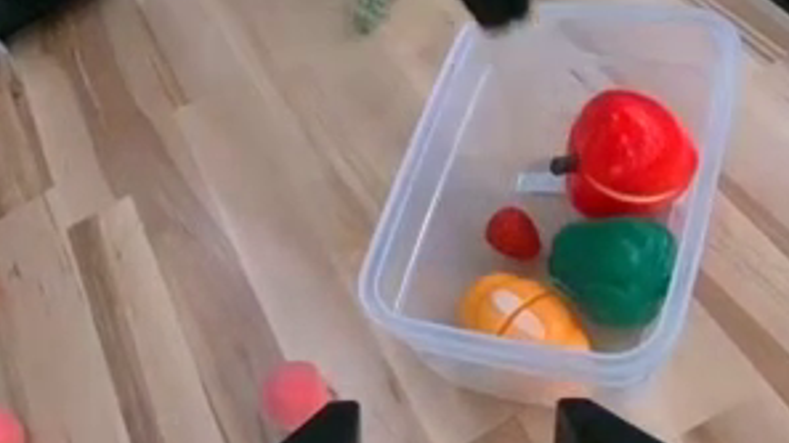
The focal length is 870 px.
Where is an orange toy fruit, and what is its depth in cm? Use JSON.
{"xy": [508, 309], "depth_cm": 36.5}
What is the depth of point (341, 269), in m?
0.45
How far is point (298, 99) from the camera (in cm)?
52.1
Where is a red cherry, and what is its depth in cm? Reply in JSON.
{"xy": [514, 234], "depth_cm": 40.9}
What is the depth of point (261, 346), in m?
0.44
